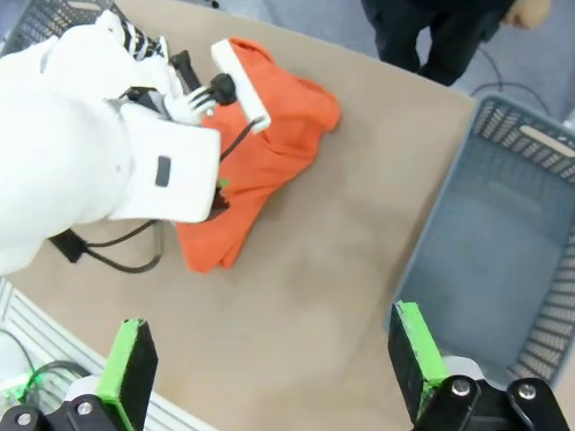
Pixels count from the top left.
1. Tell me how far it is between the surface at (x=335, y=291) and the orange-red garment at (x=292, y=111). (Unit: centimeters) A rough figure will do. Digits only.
24
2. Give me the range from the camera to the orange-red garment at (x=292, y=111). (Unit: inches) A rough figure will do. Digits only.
21
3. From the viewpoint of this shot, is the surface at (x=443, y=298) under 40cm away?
no
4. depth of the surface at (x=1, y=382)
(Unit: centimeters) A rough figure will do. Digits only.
70
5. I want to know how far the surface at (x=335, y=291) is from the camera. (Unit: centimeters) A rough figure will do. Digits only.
56
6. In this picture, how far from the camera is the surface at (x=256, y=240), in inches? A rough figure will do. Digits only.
23
